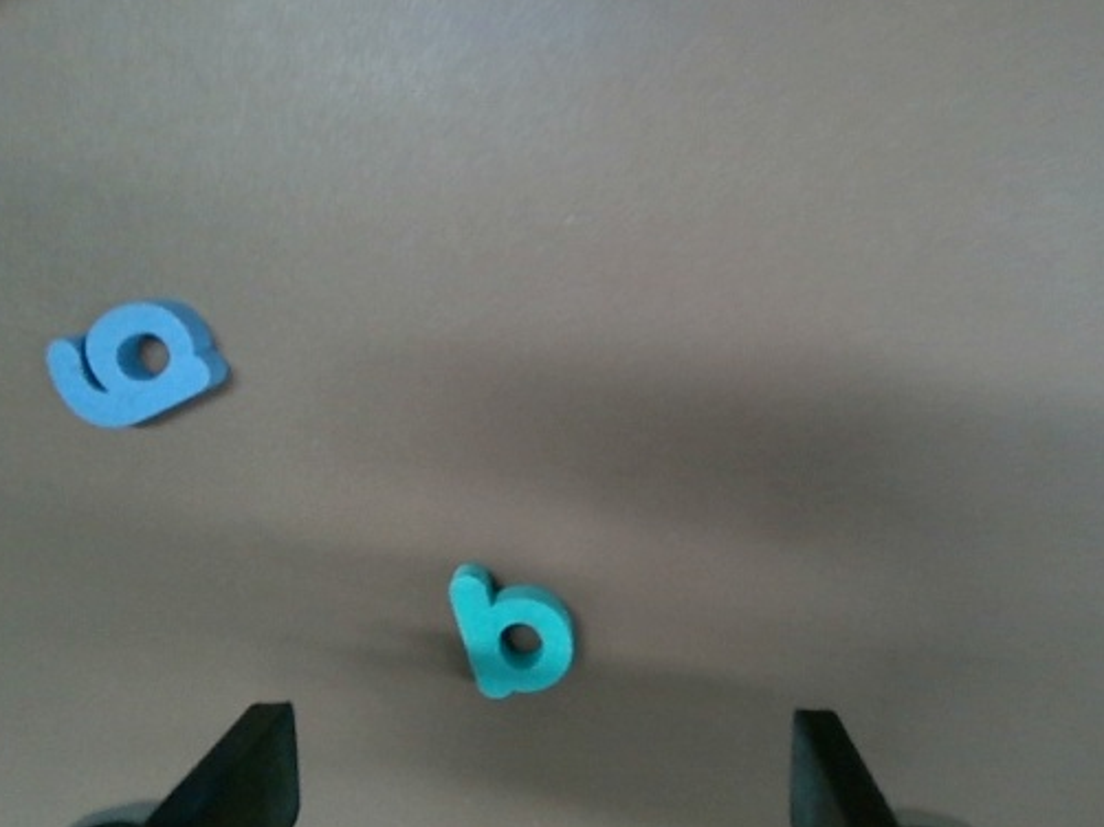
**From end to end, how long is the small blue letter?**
about 1.4 inches

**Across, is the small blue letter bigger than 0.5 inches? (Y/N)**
Y

